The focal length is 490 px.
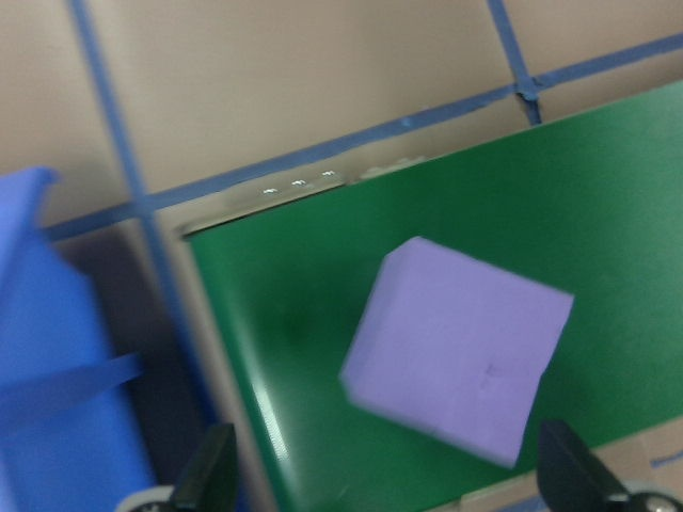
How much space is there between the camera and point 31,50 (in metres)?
0.29

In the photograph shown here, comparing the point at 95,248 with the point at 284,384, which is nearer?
the point at 284,384

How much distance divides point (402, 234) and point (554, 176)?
0.08 meters

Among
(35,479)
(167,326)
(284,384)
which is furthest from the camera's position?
(167,326)

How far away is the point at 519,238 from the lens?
8.93 inches

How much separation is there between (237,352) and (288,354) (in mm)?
23

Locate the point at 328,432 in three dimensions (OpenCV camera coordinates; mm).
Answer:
(-8, 77, 217)

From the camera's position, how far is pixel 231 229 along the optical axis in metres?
0.22

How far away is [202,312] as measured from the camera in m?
0.29

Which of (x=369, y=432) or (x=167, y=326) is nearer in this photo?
(x=369, y=432)

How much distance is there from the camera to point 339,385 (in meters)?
0.22

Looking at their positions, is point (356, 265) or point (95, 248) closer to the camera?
point (356, 265)

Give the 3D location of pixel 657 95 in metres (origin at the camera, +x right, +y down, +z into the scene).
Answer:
(0.149, -0.077, 0.235)

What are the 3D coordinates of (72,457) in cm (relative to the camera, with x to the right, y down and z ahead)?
(-10.9, 8.0, 19.6)

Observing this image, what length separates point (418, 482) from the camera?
21.7 cm

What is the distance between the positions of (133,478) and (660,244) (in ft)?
0.92

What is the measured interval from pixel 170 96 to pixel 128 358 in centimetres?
15.3

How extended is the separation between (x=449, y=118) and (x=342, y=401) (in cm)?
18.0

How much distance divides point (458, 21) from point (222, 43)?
0.472ft

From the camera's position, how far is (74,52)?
29.1cm

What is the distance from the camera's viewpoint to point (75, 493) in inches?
7.43

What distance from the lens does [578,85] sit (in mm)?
303

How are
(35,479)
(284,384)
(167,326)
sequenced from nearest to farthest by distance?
(35,479)
(284,384)
(167,326)
